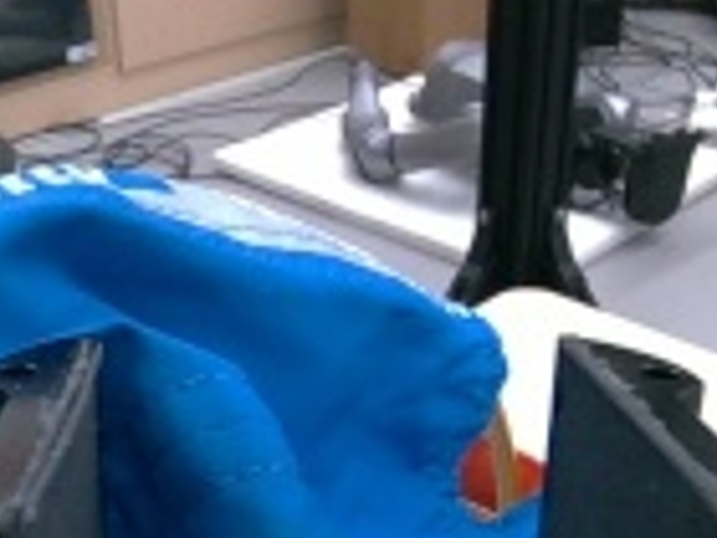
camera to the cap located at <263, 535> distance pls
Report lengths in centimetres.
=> The depth is 11 centimeters.
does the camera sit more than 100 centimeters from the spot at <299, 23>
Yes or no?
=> yes
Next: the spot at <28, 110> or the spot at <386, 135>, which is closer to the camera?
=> The spot at <386, 135>, I think.
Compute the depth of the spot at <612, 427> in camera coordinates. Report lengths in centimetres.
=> Approximately 9 centimeters.
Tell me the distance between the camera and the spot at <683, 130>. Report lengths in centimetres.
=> Estimated at 223 centimeters.
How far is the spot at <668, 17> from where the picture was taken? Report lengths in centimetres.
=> Its depth is about 358 centimeters.
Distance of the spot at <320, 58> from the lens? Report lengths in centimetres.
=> Somewhere near 326 centimeters.
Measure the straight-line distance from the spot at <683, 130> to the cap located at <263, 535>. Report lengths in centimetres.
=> roughly 223 centimeters
